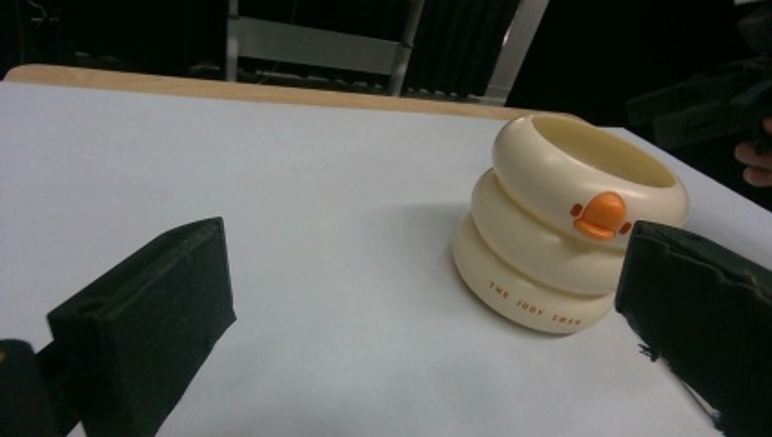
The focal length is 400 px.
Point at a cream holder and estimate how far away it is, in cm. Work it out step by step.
Pixel: (583, 179)
Opposite edges: (495, 139), (676, 225)
Size in the image = √((676 − 495)² + (225 − 139)²) = 200 px
Actual size ≈ 9.3 cm
Depth = focal length × actual size / size in the image = 400 × 9.3 / 200 = 18.6 cm
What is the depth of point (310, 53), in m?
1.70
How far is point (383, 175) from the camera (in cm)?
32.9
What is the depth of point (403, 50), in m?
1.79
